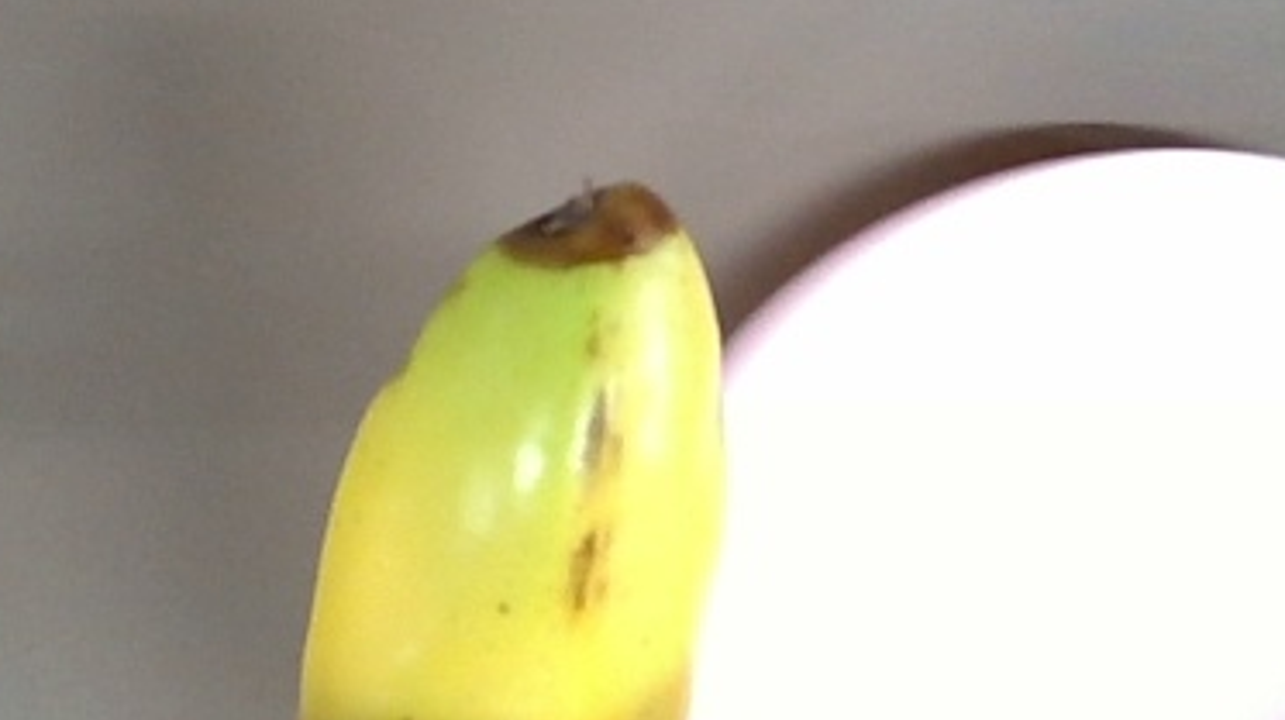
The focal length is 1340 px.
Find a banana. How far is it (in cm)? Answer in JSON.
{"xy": [528, 501], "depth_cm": 11.6}
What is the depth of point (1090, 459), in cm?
29.7
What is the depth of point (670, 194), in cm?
28.0
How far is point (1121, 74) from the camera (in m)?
0.270
